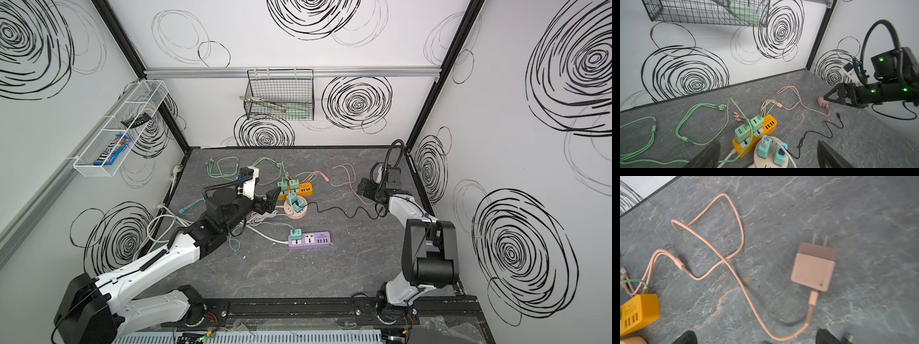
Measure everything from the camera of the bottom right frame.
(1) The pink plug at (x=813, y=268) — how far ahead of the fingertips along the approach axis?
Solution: 6.3 cm
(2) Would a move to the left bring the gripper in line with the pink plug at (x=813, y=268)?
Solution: no
